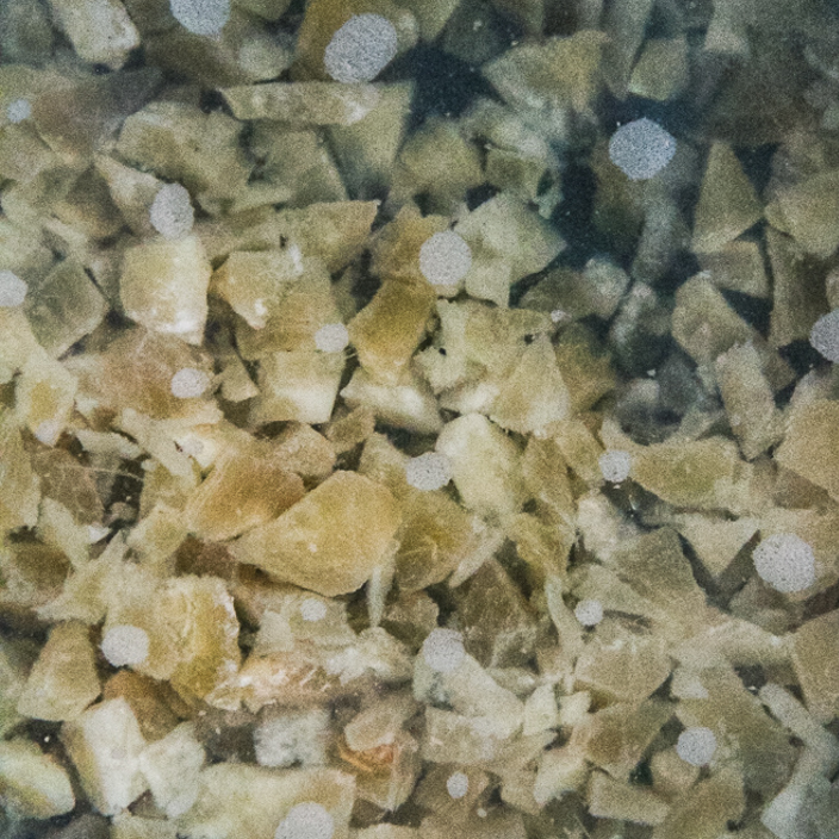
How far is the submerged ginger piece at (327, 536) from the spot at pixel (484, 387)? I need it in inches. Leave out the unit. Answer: 1.2
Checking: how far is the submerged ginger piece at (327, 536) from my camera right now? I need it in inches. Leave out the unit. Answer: 7.7
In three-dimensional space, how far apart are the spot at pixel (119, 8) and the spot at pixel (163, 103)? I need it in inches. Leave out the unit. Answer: 0.5
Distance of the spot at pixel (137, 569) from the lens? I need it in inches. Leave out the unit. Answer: 7.9
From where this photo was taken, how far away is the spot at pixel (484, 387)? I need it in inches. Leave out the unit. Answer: 7.8
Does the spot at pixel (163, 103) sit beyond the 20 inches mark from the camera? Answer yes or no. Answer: no
